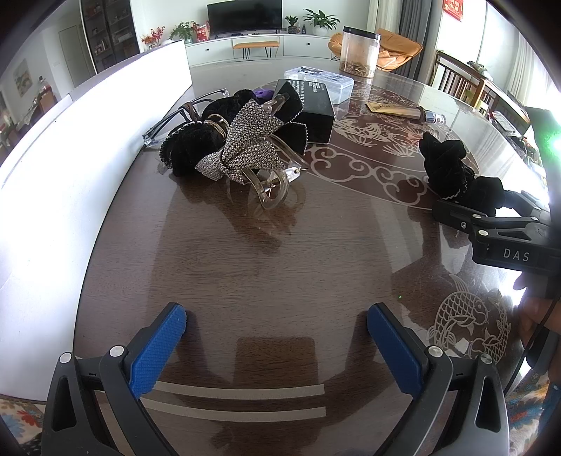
How far is the point at (163, 390) from me, looking through this camera? Give it in mm. Reply in plain English.
The point at (163, 390) sits about 91 mm away.
Compute the depth of the point at (163, 329) in camera coordinates. Give it in mm. Reply in plain English.
I'd say 83 mm.
In this picture, how far from the camera is the point at (269, 344)? Give it in mm. Reply in plain English.
It's about 107 mm away.
Estimate how far the point at (184, 216) lies from the point at (144, 263) in the physical scene. Give it in mm. Reply in plain English.
45 mm
distance from camera to the point at (184, 216)? Give it in mm. Reply in plain English.
About 148 mm from the camera.
How far does the point at (131, 349) lie from the point of view of this shot? Give it in mm. Reply in plain English.
It's about 64 mm away.
Camera distance of the point at (254, 228)? Give it in mm. Reply in plain English.
Roughly 142 mm.
